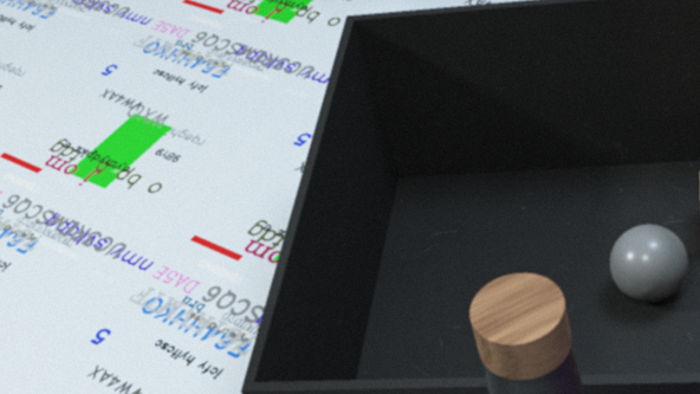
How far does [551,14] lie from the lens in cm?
74.4

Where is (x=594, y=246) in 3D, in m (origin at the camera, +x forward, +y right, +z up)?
(0.767, 0.133, -0.027)

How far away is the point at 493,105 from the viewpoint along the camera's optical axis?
2.606ft

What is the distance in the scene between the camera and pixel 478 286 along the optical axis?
0.765m

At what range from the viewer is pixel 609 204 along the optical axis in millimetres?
788

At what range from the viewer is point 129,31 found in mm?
1037

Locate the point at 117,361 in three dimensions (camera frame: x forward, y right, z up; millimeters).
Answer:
(793, -130, -92)

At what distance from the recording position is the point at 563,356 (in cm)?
44.0

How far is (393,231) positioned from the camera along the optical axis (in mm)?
813

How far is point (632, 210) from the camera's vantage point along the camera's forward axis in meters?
0.780

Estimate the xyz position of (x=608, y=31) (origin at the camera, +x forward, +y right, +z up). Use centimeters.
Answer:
(74.5, 13.7, 8.8)

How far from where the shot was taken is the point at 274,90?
94.4 cm
